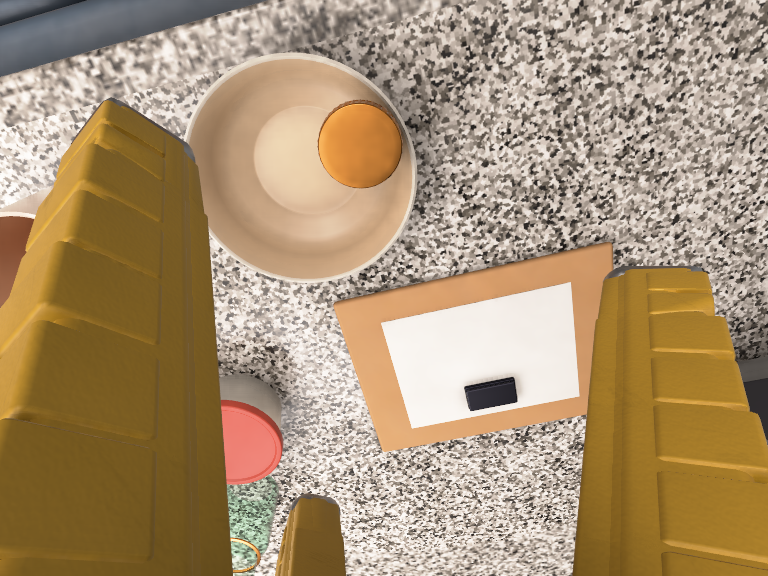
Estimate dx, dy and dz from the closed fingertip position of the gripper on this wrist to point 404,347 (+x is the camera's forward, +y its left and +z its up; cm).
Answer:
(36.5, -2.3, -4.5)

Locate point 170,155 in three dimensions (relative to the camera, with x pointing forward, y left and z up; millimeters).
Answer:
(99, 41, 26)

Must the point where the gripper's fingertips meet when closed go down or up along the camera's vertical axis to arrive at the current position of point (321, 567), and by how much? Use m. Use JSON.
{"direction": "down", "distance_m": 0.055}

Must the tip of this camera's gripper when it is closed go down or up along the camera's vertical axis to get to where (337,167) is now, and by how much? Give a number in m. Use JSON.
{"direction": "up", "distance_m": 0.097}

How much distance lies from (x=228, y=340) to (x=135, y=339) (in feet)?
1.515

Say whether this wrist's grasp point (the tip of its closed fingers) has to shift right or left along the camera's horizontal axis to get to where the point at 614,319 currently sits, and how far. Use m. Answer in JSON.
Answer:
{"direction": "right", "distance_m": 0.051}

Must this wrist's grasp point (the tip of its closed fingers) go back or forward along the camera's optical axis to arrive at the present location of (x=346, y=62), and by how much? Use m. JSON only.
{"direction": "forward", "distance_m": 0.250}

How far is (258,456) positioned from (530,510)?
35.0cm

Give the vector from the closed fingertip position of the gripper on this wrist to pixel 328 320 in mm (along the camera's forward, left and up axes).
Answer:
(360, 51, -18)

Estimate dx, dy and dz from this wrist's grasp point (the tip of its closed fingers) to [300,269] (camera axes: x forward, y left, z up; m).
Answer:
(0.282, 0.065, 0.029)

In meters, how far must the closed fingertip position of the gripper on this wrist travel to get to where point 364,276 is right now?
0.339

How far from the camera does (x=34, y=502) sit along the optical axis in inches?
1.64

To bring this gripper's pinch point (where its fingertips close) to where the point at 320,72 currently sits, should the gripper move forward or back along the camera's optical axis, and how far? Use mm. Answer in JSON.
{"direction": "forward", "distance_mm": 225}

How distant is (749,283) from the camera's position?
1.579ft

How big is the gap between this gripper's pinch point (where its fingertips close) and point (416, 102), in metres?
0.310

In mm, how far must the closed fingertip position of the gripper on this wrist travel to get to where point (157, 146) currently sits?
69

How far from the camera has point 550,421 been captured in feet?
1.842

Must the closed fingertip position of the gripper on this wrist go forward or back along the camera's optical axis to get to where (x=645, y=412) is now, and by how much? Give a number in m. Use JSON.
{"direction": "back", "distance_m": 0.053}

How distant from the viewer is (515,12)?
0.371 metres

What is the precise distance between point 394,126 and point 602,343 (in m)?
0.268
